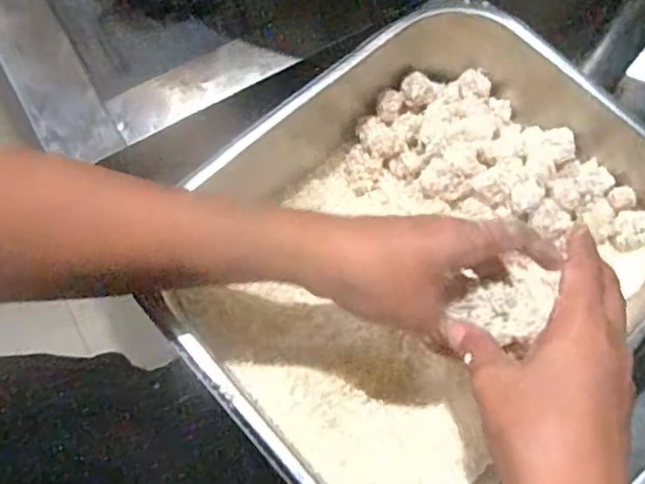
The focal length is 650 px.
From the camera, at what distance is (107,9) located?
23.46 inches

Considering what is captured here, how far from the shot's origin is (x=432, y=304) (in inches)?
13.66

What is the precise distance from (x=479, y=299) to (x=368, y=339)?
0.272ft

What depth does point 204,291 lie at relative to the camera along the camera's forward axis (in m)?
0.41

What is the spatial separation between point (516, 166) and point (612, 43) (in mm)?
134

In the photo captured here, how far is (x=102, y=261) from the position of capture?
0.32m

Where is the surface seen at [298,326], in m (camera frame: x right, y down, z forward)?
(-0.015, 0.054, 0.425)

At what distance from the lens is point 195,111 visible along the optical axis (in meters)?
0.57

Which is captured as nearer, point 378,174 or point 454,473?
point 454,473

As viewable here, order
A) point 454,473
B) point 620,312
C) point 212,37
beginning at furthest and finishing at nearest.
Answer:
point 212,37
point 454,473
point 620,312

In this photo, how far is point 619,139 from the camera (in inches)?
18.52

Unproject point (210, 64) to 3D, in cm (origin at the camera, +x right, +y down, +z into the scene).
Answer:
(-10.0, -15.9, 57.8)

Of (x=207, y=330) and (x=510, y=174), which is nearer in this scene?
(x=207, y=330)

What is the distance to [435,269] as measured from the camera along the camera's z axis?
34.9cm

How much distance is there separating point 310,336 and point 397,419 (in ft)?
0.24

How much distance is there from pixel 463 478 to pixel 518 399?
0.377 feet

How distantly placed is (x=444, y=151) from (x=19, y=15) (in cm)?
42.3

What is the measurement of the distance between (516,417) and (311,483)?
0.13m

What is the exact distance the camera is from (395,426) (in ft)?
1.31

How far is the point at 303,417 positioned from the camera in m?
0.38

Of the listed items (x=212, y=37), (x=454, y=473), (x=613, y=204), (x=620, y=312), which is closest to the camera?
(x=620, y=312)

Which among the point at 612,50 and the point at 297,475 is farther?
the point at 612,50

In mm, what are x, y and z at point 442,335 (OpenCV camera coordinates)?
(64, 50, 348)
